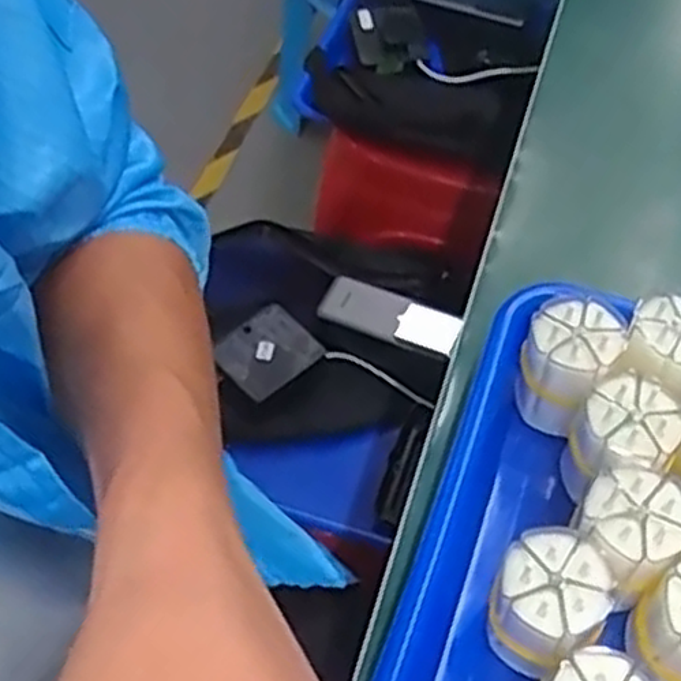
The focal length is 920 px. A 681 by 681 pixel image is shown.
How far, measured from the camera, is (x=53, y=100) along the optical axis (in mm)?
325

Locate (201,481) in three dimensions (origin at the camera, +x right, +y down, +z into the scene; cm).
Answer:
(-4.1, 4.2, 27.5)

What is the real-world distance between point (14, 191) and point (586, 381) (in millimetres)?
223

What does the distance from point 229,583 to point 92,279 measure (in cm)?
15.7

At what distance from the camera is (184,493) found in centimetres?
26.5

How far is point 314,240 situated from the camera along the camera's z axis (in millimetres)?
844

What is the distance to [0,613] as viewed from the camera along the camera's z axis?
34.0 centimetres

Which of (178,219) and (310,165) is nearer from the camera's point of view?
(178,219)

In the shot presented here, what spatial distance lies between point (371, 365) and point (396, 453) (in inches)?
3.42

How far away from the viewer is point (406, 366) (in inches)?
31.26

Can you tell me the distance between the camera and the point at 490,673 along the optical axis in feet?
1.177

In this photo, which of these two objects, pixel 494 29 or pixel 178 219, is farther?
pixel 494 29

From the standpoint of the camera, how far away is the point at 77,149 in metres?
0.329

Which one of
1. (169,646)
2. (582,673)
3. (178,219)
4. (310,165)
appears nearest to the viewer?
(169,646)

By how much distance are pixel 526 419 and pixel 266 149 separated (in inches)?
50.84

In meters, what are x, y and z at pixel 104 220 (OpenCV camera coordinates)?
(-0.097, -0.050, 0.383)

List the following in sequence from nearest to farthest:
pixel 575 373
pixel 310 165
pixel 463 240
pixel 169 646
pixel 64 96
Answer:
pixel 169 646
pixel 64 96
pixel 575 373
pixel 463 240
pixel 310 165

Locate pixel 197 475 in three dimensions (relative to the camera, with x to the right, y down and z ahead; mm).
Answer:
(-42, 40, 277)

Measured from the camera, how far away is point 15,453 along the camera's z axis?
0.915 feet

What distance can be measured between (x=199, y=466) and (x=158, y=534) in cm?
3.9

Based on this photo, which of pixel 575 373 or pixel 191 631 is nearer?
pixel 191 631

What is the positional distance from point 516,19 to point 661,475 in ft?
2.227

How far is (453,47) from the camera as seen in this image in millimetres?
967
